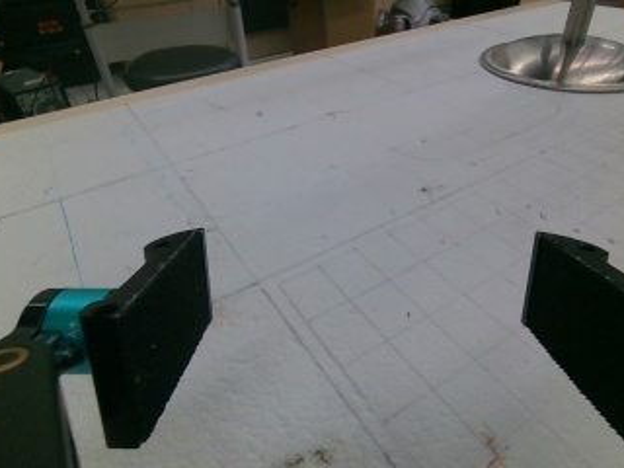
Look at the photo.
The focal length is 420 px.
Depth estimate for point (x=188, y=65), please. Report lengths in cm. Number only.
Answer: 110.9
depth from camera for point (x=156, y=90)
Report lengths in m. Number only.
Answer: 0.391
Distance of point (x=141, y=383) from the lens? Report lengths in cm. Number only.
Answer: 7.4
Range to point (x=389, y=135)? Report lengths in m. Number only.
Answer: 0.287
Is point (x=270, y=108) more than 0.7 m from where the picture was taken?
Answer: no
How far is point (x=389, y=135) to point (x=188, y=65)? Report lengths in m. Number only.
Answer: 0.977
